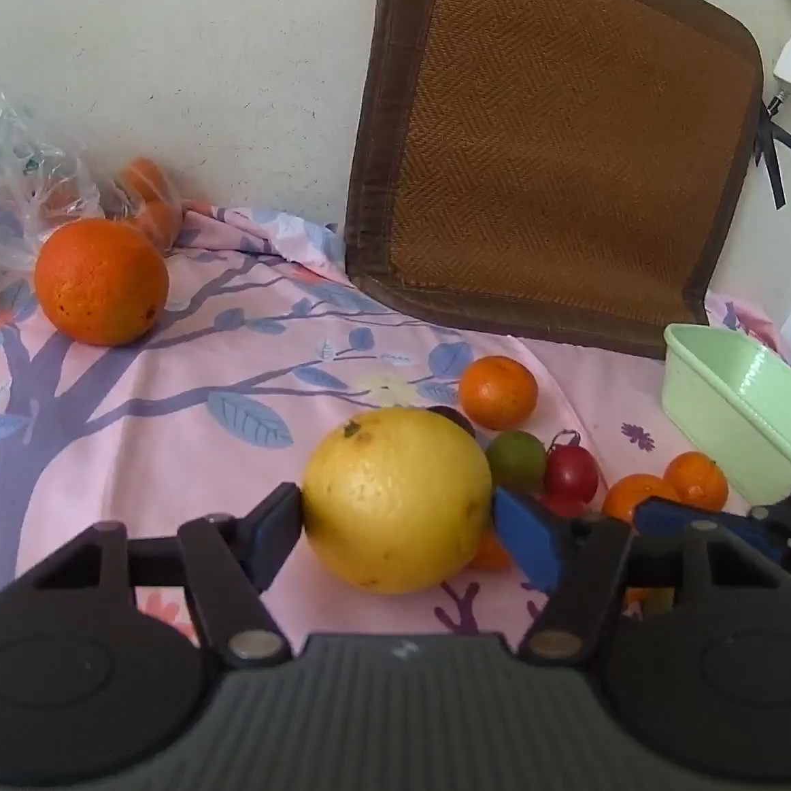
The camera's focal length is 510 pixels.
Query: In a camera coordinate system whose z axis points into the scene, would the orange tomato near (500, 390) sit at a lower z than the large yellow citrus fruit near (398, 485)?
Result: No
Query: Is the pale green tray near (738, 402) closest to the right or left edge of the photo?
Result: Right
